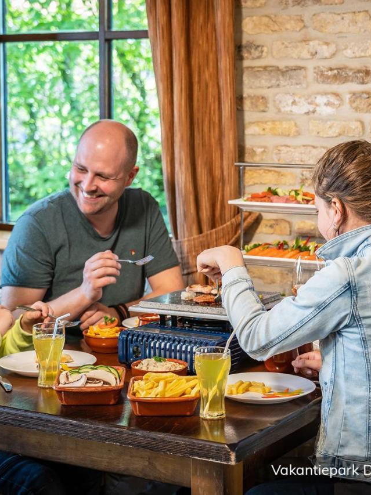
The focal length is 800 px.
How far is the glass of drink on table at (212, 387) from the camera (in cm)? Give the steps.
Edge pixels: (212, 346), (212, 419)
True size ≈ 15.6 cm
Apparent size = 419 - 346 = 73 px
Distance = focal length · true size / apparent size = 800 · 15.6 / 73 = 171.0 cm
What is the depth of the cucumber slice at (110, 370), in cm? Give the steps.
Edge pixels: (97, 365), (120, 381)
True size ≈ 6.6 cm
Apparent size = √((120 - 97)² + (381 - 365)²) = 28 px
Distance = focal length · true size / apparent size = 800 · 6.6 / 28 = 188.6 cm
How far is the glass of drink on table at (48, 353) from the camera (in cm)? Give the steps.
Edge pixels: (46, 322), (51, 387)
True size ≈ 16.0 cm
Apparent size = √((51 - 46)² + (387 - 322)²) = 65 px
Distance = focal length · true size / apparent size = 800 · 16.0 / 65 = 196.9 cm
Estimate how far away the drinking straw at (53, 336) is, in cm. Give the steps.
Edge pixels: (58, 316), (50, 361)
True size ≈ 10.9 cm
Apparent size = √((58 - 50)² + (361 - 316)²) = 46 px
Distance = focal length · true size / apparent size = 800 · 10.9 / 46 = 189.6 cm
